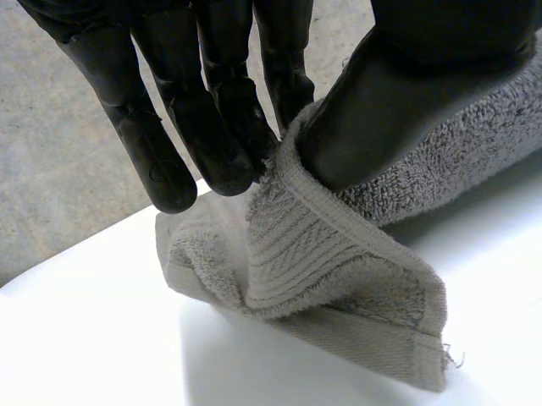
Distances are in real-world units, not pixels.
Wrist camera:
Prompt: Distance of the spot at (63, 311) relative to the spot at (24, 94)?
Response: About 0.359m

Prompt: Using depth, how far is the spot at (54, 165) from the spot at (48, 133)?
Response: About 0.051m

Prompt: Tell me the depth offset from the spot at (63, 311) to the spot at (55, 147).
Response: About 0.192m

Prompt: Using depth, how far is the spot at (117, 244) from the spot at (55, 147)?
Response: About 0.209m

